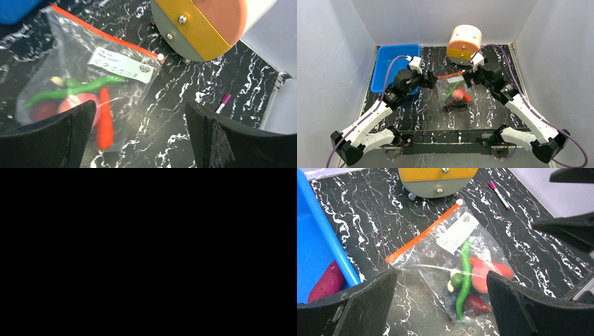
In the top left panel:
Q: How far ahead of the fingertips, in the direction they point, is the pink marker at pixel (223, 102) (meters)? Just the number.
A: 0.171
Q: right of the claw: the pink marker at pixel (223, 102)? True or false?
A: True.
